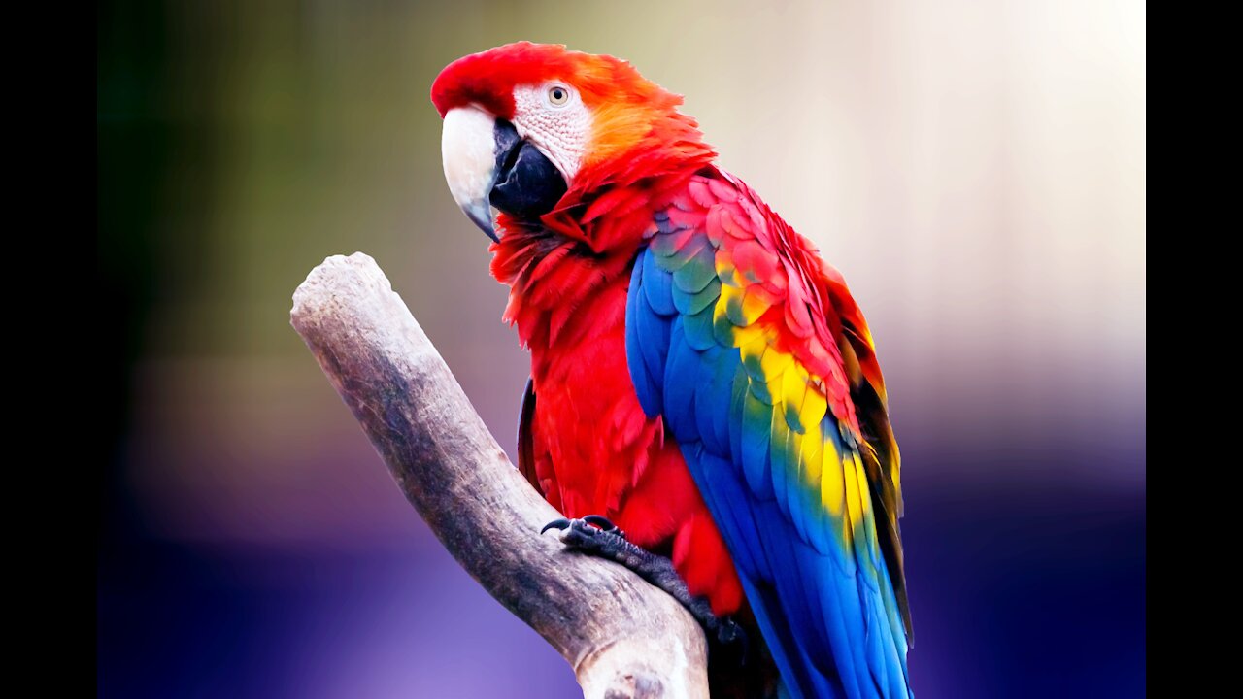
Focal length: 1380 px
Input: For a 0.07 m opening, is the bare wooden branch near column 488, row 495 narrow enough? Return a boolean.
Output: true
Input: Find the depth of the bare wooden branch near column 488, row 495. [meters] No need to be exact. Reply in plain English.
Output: Close to 0.66 m.
